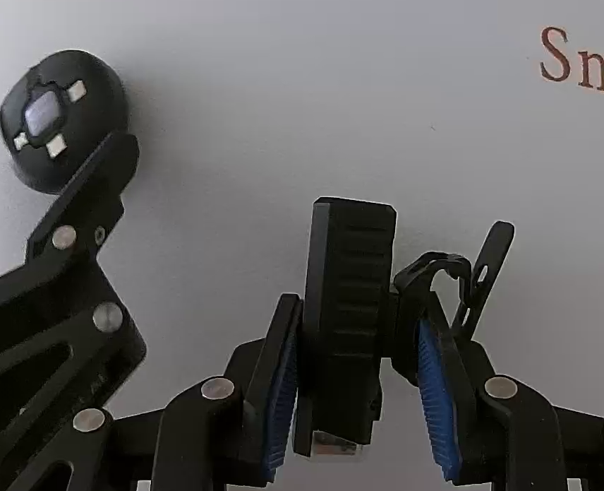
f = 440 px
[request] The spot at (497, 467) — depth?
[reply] Somewhere near 6.4 cm.
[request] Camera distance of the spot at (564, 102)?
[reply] Around 13.7 cm.
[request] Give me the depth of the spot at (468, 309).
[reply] Approximately 12.0 cm.
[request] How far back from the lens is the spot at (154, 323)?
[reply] Looks like 15.9 cm.
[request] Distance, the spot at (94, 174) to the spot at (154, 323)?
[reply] That's roughly 6.5 cm.
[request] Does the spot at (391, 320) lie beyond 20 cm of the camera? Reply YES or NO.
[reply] NO
